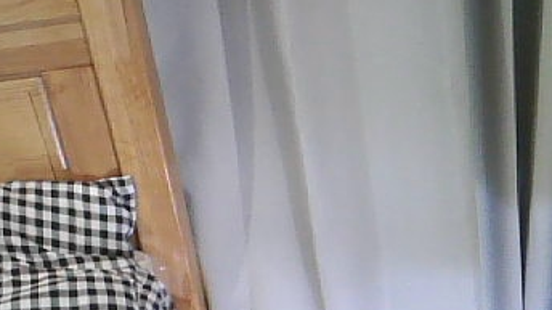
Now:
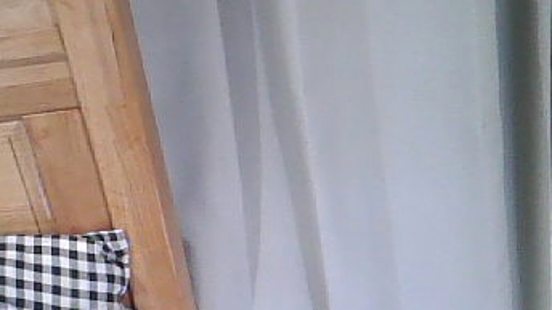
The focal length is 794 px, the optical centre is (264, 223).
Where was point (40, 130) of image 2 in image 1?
[57, 85]
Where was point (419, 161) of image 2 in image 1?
[395, 116]
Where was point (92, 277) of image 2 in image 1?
[103, 218]
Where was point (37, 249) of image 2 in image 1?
[54, 193]
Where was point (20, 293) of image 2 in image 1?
[39, 231]
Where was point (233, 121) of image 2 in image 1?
[228, 81]
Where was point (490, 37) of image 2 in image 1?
[456, 3]
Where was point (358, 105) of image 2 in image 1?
[340, 65]
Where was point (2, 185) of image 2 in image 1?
[22, 136]
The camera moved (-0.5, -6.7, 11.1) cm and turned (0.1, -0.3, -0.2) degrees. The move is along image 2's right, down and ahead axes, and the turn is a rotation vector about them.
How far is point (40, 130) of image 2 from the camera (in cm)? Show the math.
Match in image 1: (57, 85)
Lens distortion: small
With the camera's turn undone = (57, 85) rotated by (-0.1, 0.3, 0.2) degrees = (62, 86)
Shift in y = 86 - 130 = -44 px
Pixels from centre = 86 - 223 = -137 px
Depth = (focal length * move down - pixels from centre * move ahead) / shift = (794 * (-6.7) - (-137) * 11.1) / (-44) = (-5319.8 - (-1520.7)) / (-44) = -3799.1 / (-44) = 86.3 cm
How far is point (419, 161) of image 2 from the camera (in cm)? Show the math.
Match in image 1: (395, 116)
Lens distortion: small
With the camera's turn undone = (395, 116) rotated by (-0.1, 0.3, 0.2) degrees = (400, 118)
Shift in y = 118 - 161 = -43 px
Pixels from centre = 118 - 223 = -105 px
Depth = (focal length * move down - pixels from centre * move ahead) / shift = (794 * (-6.7) - (-105) * 11.1) / (-43) = (-5319.8 - (-1165.5)) / (-43) = -4154.3 / (-43) = 96.6 cm
